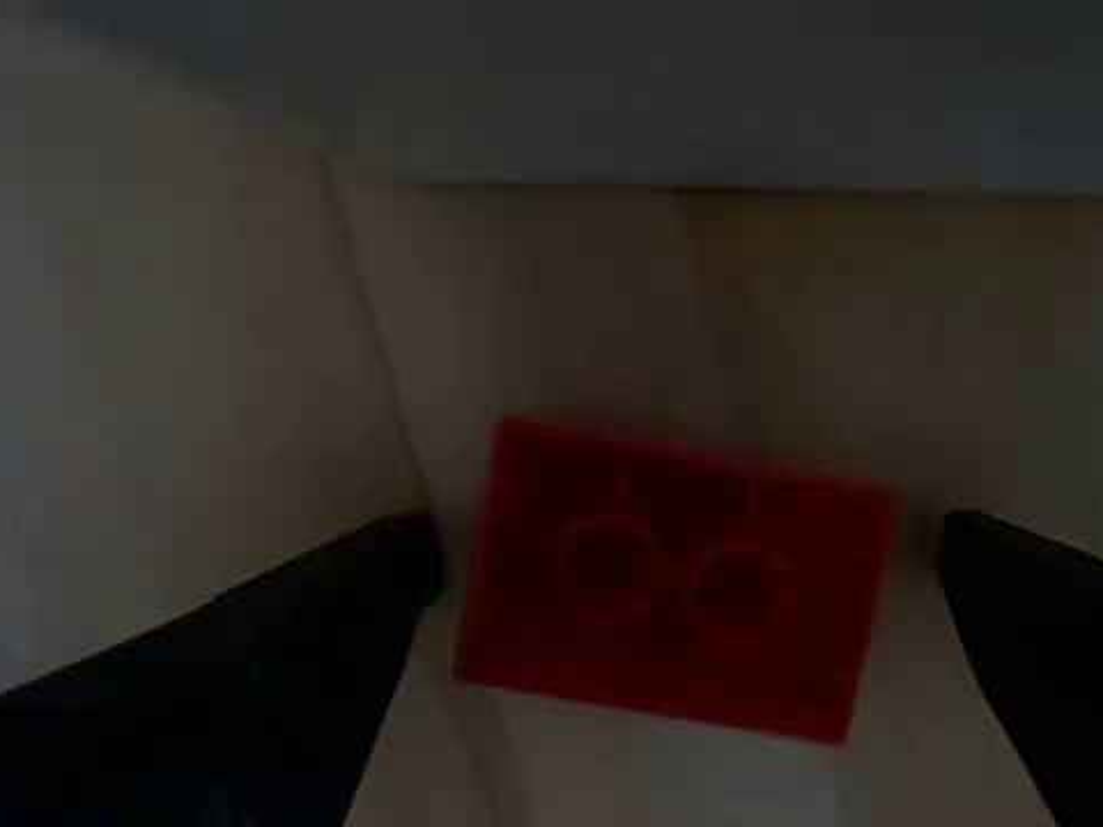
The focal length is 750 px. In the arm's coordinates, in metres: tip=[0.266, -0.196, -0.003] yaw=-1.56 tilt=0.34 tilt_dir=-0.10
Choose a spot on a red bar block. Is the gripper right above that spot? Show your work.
Red bar block: pixel (683, 563)
Where the gripper would land: (687, 550)
Gap right in the picture ≈ -0.003 m
Gap up in the picture ≈ 0.002 m
Picture right, in the arm's axes = (cos(yaw), sin(yaw)) = (cos(-1.56), sin(-1.56)) = (0.011, -1.000)
Picture up, in the arm's axes = (-sin(yaw), cos(yaw)) = (1.000, 0.011)
Move = gap right × picture right + gap up × picture up = -0.003 × (0.011, -1.000) + 0.002 × (1.000, 0.011) = (0.002, 0.003) m
Goal = tip + move = (0.266, -0.196) + (0.002, 0.003) = (0.268, -0.193) m
Length of the move = √(0.002² + 0.003²) = 0.004 m
Lined up (within 0.02 m)? 0.004 < 0.02, so yes
